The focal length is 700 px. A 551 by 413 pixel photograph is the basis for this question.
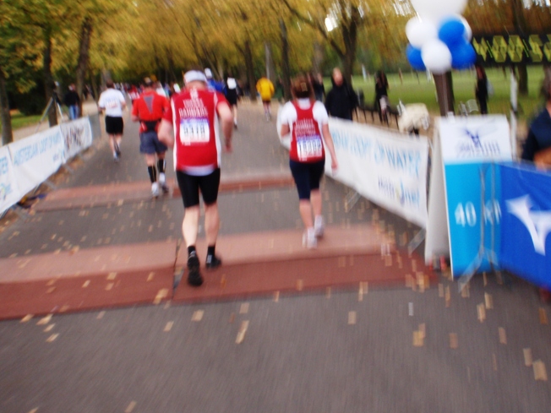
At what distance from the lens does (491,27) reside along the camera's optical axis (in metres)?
17.2

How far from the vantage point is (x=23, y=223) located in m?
11.1

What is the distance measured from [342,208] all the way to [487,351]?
18.5 feet

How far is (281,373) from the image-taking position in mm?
4603

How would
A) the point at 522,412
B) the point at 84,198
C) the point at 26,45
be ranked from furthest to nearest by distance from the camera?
1. the point at 26,45
2. the point at 84,198
3. the point at 522,412

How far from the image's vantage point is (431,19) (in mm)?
7574

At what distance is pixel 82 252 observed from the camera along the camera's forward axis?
8587mm

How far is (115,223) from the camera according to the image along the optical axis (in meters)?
10.3

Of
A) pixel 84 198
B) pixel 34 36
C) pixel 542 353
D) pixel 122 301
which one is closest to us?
pixel 542 353

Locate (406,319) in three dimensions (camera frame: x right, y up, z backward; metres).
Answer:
(1.01, -0.87, -5.41)

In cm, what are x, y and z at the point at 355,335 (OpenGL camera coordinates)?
(59, -95, -517)

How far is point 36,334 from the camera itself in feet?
19.0

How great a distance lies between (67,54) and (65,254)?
1144 inches

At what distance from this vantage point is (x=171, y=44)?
5097cm

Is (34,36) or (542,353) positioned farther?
(34,36)

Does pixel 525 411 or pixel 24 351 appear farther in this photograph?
pixel 24 351

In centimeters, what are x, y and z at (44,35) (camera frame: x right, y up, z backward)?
(-674, 502, -2081)

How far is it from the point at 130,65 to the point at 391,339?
73242 millimetres

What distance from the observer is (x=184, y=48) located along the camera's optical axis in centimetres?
5295

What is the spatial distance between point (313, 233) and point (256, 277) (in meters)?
1.22

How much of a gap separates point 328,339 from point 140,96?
25.5 feet

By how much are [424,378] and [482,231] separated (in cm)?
224

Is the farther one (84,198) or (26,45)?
(26,45)
